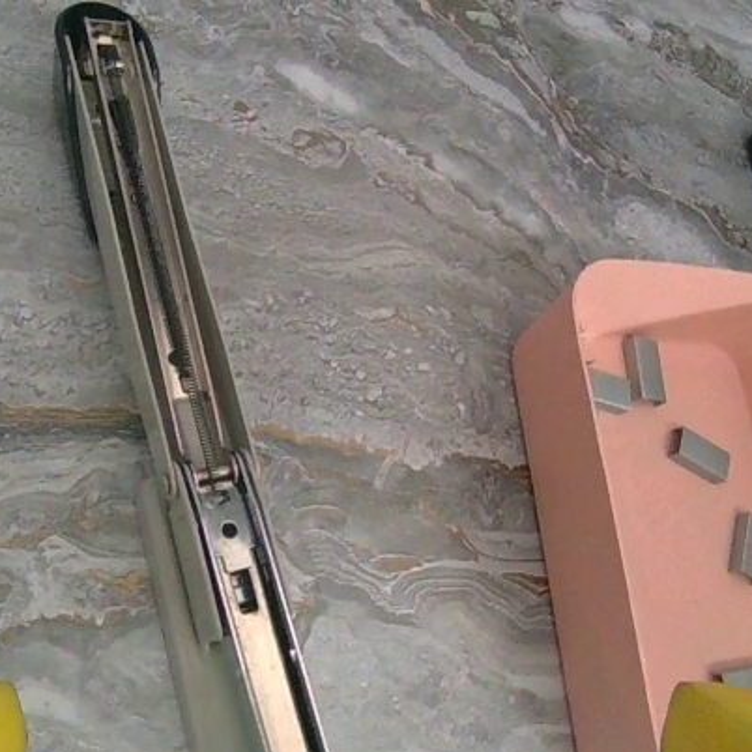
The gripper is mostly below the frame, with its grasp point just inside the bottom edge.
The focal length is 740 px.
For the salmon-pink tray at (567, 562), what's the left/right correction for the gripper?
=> 2.8 inches right
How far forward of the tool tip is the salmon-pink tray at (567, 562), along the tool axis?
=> 5.1 inches
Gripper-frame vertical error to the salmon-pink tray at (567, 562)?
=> 2.4 inches down
